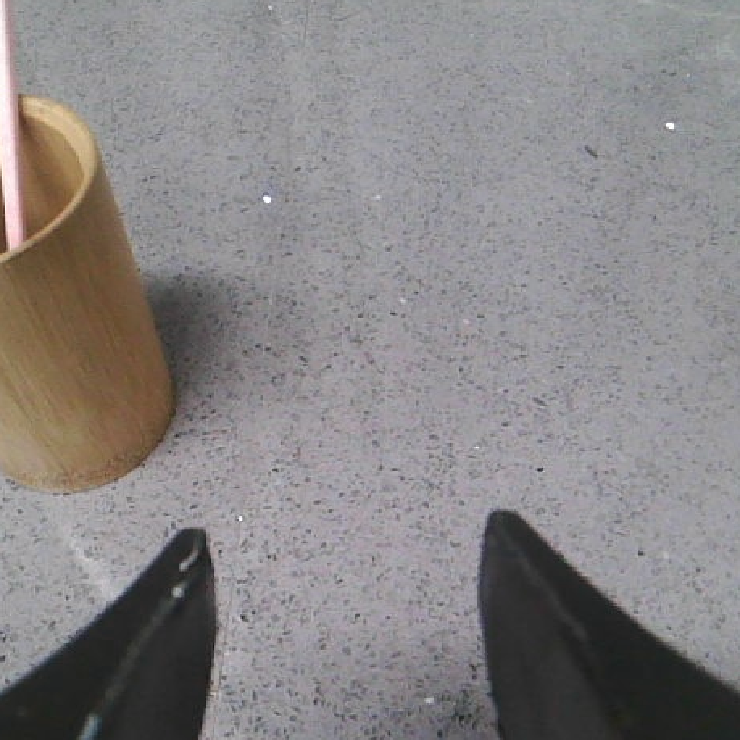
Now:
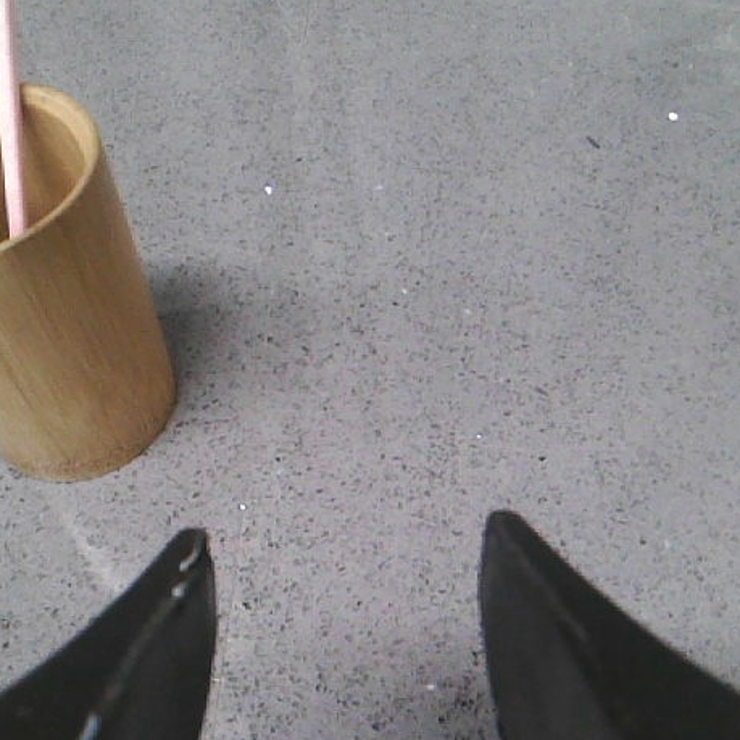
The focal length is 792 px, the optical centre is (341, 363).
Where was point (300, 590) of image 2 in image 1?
[298, 603]
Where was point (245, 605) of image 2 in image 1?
[243, 618]
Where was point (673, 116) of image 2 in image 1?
[670, 126]
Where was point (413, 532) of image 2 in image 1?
[411, 544]
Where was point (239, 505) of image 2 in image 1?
[237, 516]
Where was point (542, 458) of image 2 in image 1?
[540, 469]
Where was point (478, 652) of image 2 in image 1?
[476, 665]
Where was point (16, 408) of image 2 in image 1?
[14, 420]
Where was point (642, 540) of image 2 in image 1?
[640, 552]
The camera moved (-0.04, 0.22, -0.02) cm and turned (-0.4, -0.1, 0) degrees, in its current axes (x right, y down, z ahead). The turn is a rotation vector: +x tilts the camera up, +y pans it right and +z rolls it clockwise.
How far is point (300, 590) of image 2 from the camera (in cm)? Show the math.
Match in image 1: (298, 603)
Lens distortion: small
Corrected for the turn = (298, 603) rotated by (0.4, 0.1, 0) degrees = (299, 597)
Shift in y = 597 - 590 = 7 px, too small to triangulate
Depth ≈ 29.3 cm
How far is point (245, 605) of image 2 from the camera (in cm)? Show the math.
Match in image 1: (243, 618)
Lens distortion: small
Corrected for the turn = (243, 618) rotated by (0.4, 0.1, 0) degrees = (245, 612)
Shift in y = 612 - 605 = 7 px, too small to triangulate
Depth ≈ 29.0 cm
